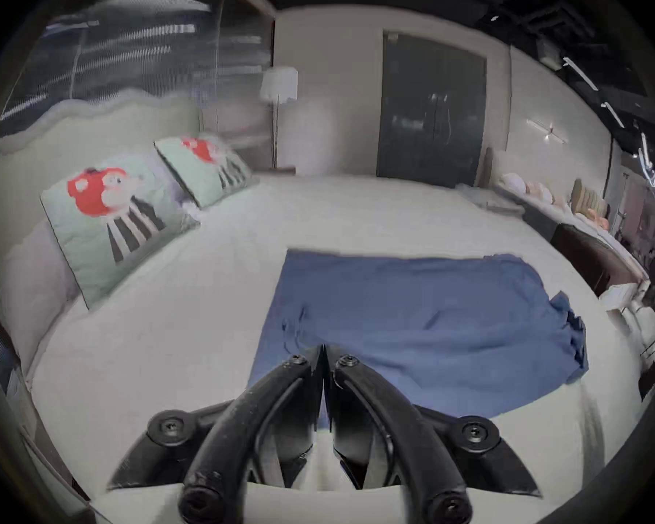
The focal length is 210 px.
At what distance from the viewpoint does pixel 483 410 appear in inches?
6.06

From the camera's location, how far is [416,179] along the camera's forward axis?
2460 millimetres

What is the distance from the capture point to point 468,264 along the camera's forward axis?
40.2 cm

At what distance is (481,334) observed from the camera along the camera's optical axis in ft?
0.827

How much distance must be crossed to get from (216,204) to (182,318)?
58.0 centimetres

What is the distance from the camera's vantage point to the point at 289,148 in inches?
95.27

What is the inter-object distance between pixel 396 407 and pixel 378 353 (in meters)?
0.204

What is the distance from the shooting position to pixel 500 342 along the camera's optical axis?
233mm

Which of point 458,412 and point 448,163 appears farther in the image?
point 448,163

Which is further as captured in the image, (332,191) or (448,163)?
(448,163)

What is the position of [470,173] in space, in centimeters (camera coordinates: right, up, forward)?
(199.2, 122.4, 225.6)

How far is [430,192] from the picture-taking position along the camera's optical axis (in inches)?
36.37

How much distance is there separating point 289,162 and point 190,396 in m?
2.805

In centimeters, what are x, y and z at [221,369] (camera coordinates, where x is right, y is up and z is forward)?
(-13.3, -13.5, 21.5)

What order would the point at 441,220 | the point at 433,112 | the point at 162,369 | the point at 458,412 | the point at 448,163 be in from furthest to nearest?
1. the point at 448,163
2. the point at 433,112
3. the point at 441,220
4. the point at 162,369
5. the point at 458,412

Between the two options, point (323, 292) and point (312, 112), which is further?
point (312, 112)

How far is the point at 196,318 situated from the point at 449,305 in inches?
16.35

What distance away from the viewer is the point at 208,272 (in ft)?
1.227

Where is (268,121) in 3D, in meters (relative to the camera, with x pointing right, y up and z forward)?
(-0.721, 1.707, 2.071)

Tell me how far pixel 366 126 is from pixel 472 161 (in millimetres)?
1527

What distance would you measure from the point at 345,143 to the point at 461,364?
2.662 meters

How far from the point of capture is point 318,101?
6.718 ft

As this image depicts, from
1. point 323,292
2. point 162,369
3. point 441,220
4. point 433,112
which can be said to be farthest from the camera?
point 433,112
